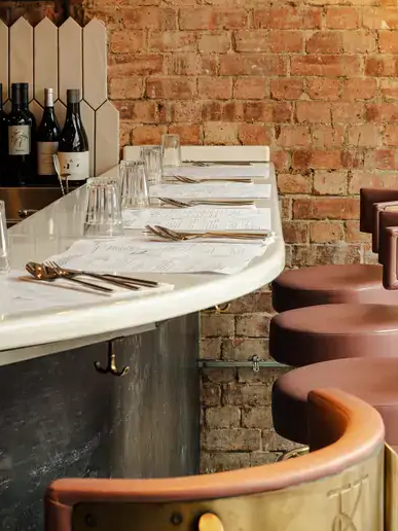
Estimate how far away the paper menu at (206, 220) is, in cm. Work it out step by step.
Edges: (123, 219), (271, 218)
True span ≈ 32.9 cm
Apparent span = √((271 − 123)² + (219 − 218)²) = 148 px
Focal length ≈ 980 px
Depth = focal length × true span ÷ apparent span = 980 × 32.9 ÷ 148 = 217.9 cm
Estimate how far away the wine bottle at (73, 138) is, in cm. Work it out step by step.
Edges: (67, 89), (76, 186)
True span ≈ 36.8 cm
Apparent span = √((76 − 67)² + (186 − 89)²) = 97 px
Depth = focal length × true span ÷ apparent span = 980 × 36.8 ÷ 97 = 371.8 cm
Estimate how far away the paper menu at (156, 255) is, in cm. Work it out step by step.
Edges: (53, 256), (261, 255)
True span ≈ 35.4 cm
Apparent span = √((261 − 53)² + (256 − 255)²) = 208 px
Depth = focal length × true span ÷ apparent span = 980 × 35.4 ÷ 208 = 166.8 cm
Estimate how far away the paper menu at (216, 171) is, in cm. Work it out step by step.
Edges: (163, 173), (269, 171)
True span ≈ 35.6 cm
Apparent span = √((269 − 163)² + (173 − 171)²) = 106 px
Depth = focal length × true span ÷ apparent span = 980 × 35.6 ÷ 106 = 329.1 cm
